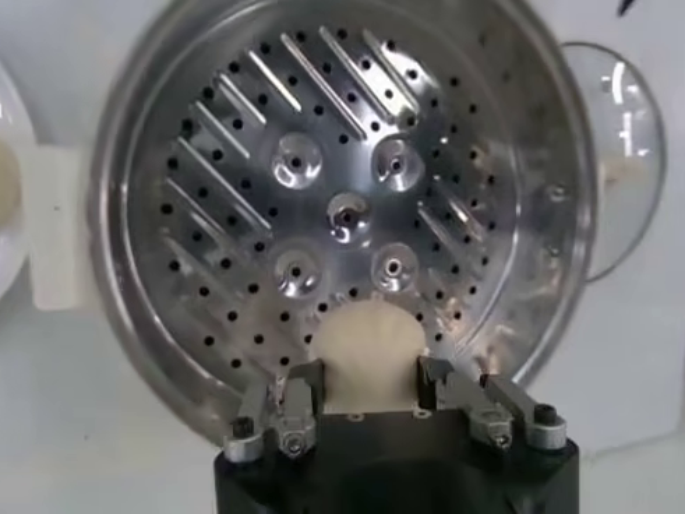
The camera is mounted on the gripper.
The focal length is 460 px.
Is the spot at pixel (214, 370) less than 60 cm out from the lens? Yes
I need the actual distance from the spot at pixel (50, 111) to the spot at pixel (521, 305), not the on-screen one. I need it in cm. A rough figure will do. Approx. 41 cm
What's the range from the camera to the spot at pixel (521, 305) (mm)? Approx. 336 mm
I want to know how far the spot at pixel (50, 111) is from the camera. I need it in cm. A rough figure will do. Approx. 39 cm
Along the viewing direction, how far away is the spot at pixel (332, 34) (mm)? Approx. 298 mm
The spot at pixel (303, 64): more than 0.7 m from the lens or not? No
